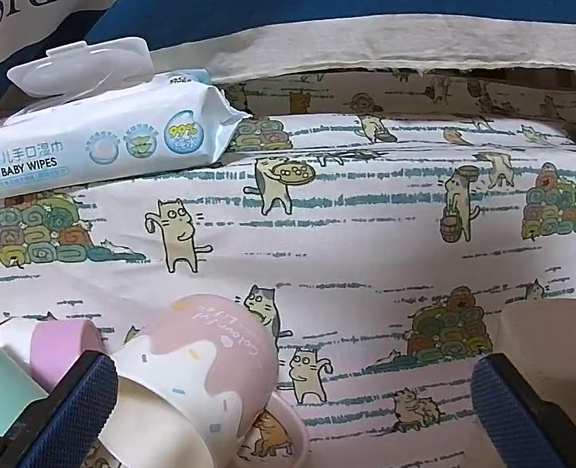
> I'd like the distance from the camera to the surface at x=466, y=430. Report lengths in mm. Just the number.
223
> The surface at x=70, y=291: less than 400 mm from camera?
Yep.
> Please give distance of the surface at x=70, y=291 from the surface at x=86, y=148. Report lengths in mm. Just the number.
104
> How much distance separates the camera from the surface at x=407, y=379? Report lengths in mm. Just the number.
281
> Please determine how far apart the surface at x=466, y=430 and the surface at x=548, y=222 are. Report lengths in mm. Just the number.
190
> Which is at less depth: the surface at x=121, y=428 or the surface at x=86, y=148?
surface at x=121, y=428
